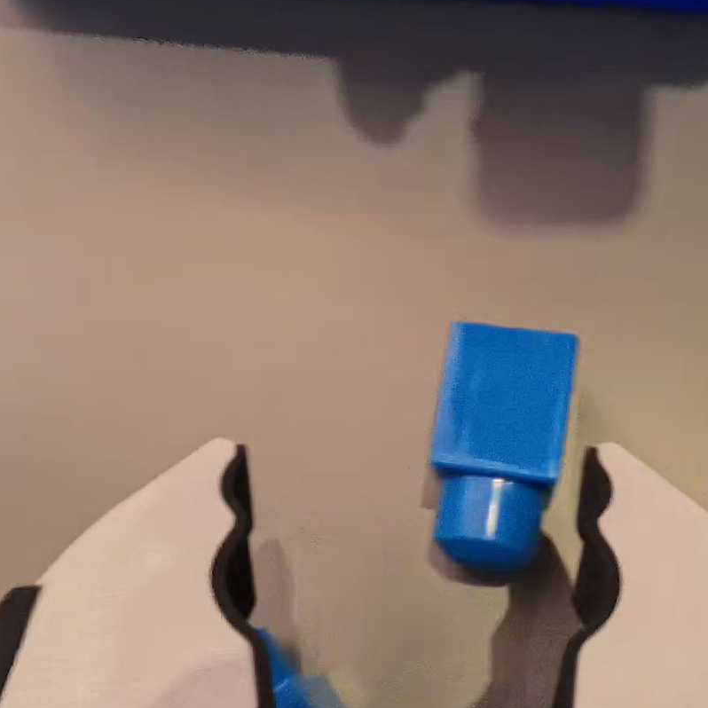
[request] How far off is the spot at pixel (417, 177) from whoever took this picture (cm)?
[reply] approximately 23.9 centimetres
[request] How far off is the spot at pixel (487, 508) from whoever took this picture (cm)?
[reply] approximately 16.3 centimetres
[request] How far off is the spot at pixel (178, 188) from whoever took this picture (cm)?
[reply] approximately 25.6 centimetres
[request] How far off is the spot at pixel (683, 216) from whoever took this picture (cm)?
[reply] approximately 21.5 centimetres
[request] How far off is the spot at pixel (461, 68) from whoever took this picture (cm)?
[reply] approximately 25.1 centimetres
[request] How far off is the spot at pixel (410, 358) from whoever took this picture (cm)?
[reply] approximately 21.5 centimetres
